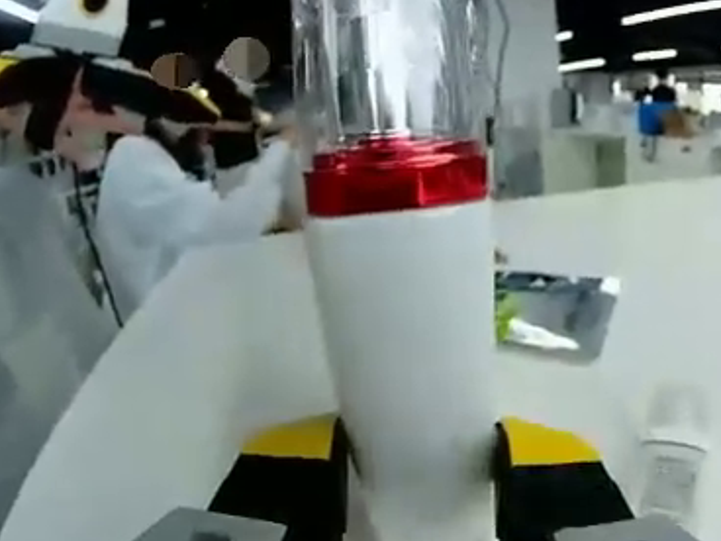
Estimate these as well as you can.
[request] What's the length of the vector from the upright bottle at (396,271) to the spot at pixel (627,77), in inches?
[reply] The distance is about 231.0 in.
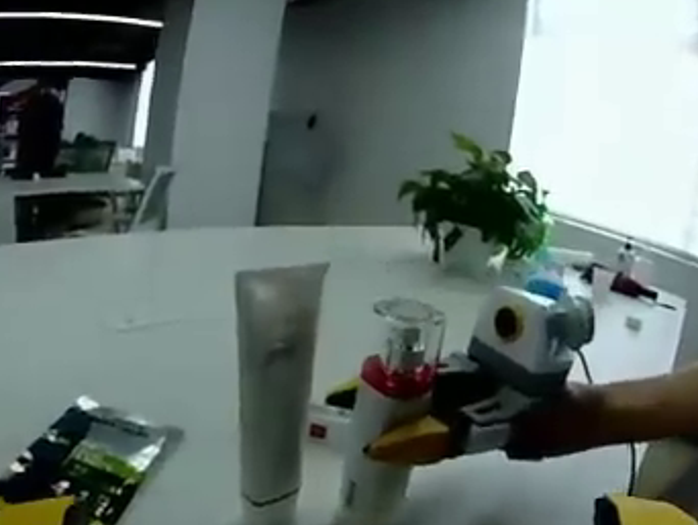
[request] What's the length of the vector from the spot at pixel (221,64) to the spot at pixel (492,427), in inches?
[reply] The distance is about 124.2 in.
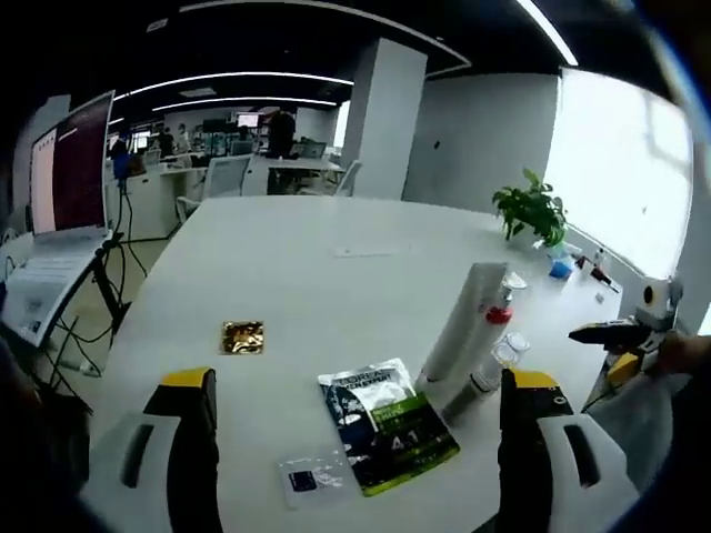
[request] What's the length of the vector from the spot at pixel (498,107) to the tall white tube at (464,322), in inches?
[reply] The distance is about 127.4 in.
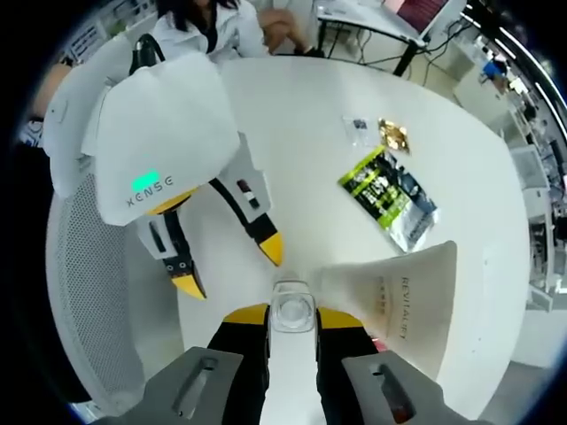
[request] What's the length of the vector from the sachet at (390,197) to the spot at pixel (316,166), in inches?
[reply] The distance is about 4.7 in.
